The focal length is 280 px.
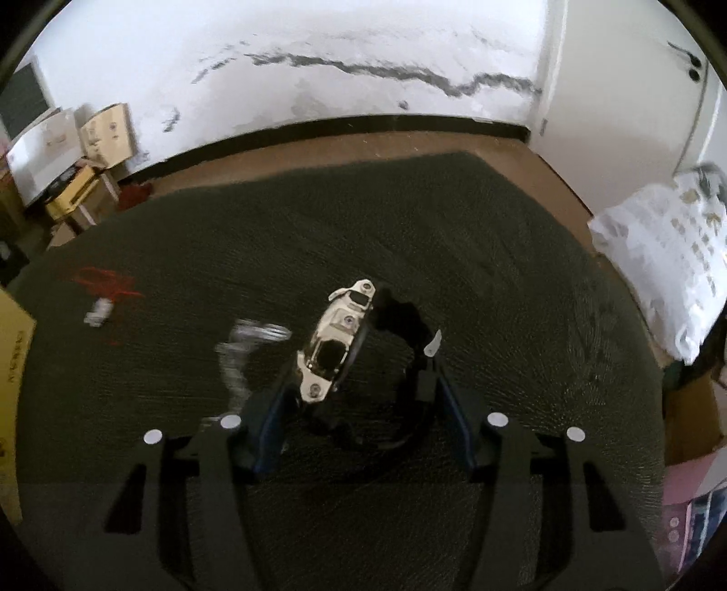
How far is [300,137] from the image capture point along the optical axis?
4.077 feet

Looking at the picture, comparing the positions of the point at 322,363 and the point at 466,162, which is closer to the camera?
the point at 322,363

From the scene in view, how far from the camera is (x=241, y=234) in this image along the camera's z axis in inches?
8.55

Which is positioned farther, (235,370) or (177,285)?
(177,285)

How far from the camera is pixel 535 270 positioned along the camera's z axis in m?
0.19

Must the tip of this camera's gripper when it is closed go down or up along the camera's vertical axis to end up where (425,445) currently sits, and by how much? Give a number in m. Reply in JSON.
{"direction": "down", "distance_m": 0.039}

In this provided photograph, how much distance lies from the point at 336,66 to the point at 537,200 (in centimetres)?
109.4

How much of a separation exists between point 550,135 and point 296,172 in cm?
150.7

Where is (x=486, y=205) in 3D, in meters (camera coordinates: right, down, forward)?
(0.113, -0.087, 0.232)

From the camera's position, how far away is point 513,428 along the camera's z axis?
0.07 metres

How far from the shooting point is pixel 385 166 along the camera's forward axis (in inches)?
10.62

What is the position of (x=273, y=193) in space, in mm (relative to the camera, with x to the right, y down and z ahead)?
(-89, -102, 249)

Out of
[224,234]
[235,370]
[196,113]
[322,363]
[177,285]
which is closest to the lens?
[322,363]

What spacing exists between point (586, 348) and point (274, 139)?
59.64 inches

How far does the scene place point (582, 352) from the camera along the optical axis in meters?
0.15

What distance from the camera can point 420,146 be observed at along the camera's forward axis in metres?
1.19

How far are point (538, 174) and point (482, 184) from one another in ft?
4.04

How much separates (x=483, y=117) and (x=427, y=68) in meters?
0.42

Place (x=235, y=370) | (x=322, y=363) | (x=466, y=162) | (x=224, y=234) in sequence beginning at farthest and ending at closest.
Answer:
(x=466, y=162) → (x=224, y=234) → (x=235, y=370) → (x=322, y=363)

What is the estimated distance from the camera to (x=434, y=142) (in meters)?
1.22

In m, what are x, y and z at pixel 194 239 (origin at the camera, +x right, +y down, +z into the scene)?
(-0.157, -0.054, 0.218)

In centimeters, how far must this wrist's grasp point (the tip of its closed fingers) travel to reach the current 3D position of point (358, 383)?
2.1

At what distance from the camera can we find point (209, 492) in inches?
1.69

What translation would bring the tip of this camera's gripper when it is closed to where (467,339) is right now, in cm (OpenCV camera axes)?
(6.1, -1.1, 3.1)

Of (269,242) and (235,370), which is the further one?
(269,242)

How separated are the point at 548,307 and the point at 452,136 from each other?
145.1 cm

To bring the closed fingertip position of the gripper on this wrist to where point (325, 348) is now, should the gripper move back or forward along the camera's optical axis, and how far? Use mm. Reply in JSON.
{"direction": "back", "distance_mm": 27}
